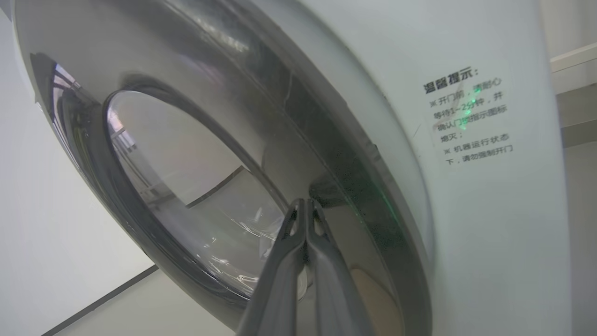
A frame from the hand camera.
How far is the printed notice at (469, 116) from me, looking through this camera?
about 8.9 centimeters
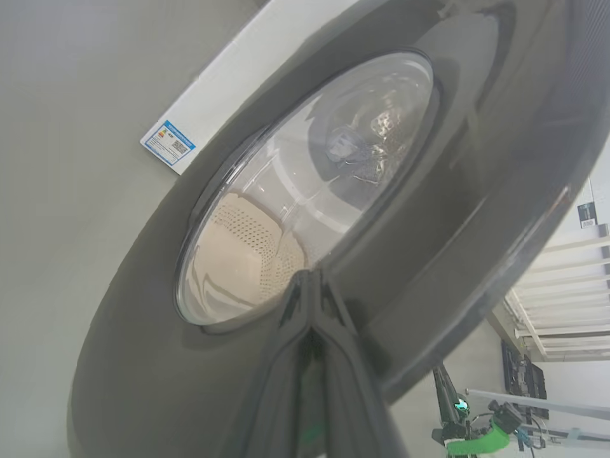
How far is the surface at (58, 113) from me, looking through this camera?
about 56.7 centimeters
